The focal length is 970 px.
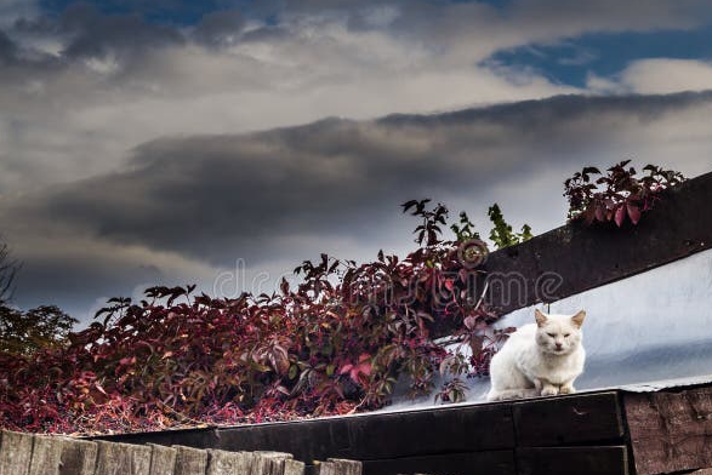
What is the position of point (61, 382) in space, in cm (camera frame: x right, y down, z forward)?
(-249, 123, 826)

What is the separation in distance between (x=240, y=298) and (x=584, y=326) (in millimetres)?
3048

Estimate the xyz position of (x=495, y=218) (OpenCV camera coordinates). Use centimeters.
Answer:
(151, -20, 1045)

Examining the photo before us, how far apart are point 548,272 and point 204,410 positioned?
125 inches

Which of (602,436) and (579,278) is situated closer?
(602,436)

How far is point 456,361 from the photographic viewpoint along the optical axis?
739 centimetres

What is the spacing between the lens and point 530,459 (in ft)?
13.6

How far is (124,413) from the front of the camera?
25.4 feet

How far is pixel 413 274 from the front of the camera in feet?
25.6

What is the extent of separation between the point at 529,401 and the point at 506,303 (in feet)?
11.1

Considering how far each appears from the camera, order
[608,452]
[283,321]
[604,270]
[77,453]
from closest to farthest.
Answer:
[77,453], [608,452], [604,270], [283,321]

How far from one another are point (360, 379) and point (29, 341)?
7015 mm

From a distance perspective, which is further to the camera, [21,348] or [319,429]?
[21,348]

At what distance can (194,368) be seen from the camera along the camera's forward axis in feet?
27.7

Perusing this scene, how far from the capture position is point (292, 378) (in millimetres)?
8118

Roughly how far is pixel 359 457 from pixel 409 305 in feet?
10.6

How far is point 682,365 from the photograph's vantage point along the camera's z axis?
20.5 ft

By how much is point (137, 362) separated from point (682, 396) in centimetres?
524

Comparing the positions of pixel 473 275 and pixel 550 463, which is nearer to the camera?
pixel 550 463

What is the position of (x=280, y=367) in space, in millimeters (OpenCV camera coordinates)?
(-615, 1068, 7934)

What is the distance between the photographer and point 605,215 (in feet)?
22.3

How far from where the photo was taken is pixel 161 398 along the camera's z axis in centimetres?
832

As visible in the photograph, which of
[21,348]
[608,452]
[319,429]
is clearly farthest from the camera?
[21,348]
